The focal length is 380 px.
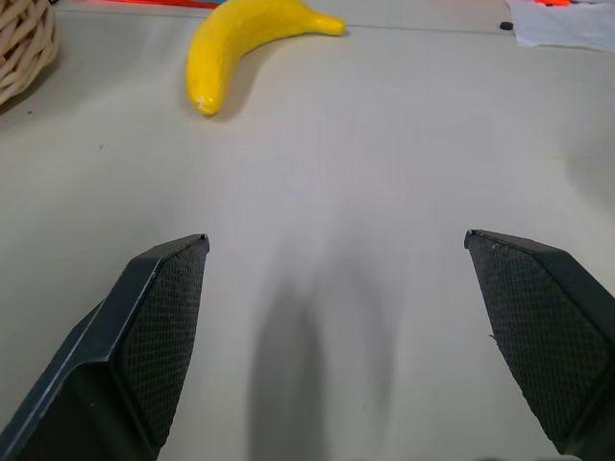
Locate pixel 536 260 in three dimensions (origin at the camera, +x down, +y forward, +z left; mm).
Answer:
(6, 73, -46)

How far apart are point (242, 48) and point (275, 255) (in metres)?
0.17

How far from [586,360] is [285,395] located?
88 millimetres

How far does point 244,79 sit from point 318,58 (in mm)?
64

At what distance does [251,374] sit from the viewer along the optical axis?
128 mm

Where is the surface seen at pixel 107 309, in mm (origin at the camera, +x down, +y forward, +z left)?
(13, 63, 33)

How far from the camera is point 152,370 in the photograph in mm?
65

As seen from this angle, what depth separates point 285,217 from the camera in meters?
0.18

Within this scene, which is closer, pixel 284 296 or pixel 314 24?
pixel 284 296

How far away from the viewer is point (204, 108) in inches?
8.63

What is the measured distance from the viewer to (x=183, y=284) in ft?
0.27

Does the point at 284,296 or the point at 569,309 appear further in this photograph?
the point at 284,296

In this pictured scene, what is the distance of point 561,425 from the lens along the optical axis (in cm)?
6.5

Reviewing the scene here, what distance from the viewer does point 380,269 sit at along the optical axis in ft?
0.52

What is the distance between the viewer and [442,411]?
11.9cm

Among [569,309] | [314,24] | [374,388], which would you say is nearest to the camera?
[569,309]

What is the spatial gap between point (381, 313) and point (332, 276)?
0.02 m

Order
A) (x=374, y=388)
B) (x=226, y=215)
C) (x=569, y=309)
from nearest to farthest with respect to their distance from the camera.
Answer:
(x=569, y=309) < (x=374, y=388) < (x=226, y=215)

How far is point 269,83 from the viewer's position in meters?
0.26

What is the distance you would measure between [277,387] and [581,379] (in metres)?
0.09

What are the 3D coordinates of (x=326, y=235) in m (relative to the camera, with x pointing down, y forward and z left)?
(0.002, 0.170, -0.011)

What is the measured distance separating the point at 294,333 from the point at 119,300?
3.27 inches

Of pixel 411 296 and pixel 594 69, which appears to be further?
pixel 594 69
